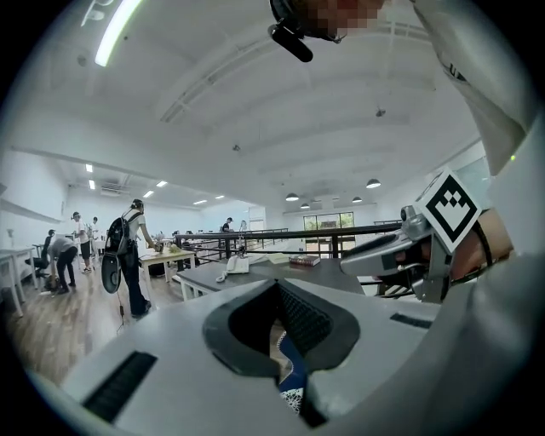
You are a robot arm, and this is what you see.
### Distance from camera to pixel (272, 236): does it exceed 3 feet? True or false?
true

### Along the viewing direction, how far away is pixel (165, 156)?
6.8 feet

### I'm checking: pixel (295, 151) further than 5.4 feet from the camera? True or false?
true

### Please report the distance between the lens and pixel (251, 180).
16.7 feet

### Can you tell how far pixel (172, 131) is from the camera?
6.9 feet

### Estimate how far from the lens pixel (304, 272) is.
2.8 feet

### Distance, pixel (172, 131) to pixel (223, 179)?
6.3 feet

